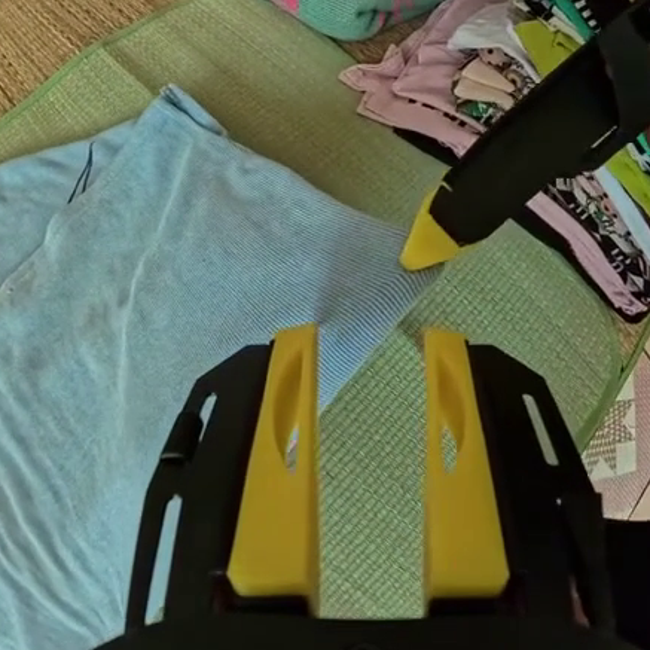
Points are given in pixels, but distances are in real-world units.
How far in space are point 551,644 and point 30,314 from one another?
0.491 meters

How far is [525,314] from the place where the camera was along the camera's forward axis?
1.539 feet

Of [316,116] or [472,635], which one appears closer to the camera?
[472,635]

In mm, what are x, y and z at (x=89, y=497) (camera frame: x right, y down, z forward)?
(-246, 172, 373)

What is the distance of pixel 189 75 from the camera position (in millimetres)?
452

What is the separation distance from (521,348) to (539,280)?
0.096 m

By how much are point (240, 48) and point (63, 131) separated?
240 millimetres

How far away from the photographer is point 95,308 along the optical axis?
0.396m

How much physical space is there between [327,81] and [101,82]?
284 millimetres

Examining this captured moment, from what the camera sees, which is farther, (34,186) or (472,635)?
(34,186)

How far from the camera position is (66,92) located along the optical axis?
431mm

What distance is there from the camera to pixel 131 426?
0.374 m

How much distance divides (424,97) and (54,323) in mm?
490

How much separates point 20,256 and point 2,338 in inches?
3.50

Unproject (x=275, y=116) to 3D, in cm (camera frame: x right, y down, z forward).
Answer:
(-6.2, -24.4, 46.1)

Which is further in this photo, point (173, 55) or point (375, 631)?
point (173, 55)

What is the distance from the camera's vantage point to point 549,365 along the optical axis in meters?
0.464

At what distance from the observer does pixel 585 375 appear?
1.570ft

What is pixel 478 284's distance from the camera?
463 millimetres

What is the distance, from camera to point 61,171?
412 millimetres

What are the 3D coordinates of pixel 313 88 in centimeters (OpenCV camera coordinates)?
(-2.0, -29.2, 47.5)
